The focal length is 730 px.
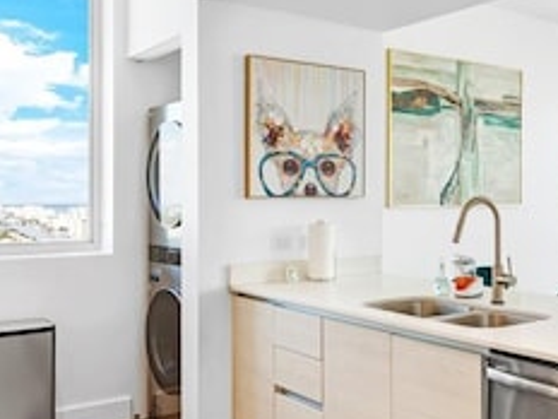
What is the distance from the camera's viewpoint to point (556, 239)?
5308 millimetres

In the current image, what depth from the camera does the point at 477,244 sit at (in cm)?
482

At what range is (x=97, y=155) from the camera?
171 inches

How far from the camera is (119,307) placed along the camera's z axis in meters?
4.29

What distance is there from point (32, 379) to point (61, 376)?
1.11ft

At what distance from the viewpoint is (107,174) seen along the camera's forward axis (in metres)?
4.30

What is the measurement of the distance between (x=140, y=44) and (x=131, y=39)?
16 cm

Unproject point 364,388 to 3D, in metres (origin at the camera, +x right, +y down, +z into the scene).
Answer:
(0.32, 0.65, 2.64)

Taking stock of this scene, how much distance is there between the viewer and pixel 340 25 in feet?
12.7

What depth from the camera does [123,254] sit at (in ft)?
14.1

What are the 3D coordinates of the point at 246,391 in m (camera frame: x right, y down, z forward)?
(-0.13, 0.84, 3.47)

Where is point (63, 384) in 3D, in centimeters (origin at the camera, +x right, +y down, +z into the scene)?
(-112, 93, 414)

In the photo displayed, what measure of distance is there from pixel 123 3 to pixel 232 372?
7.05 ft

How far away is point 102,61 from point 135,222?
3.07 ft

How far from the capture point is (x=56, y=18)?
4216mm

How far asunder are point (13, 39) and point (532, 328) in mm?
3138

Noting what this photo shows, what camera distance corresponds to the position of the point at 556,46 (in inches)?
210

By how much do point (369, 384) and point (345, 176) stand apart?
4.84 ft
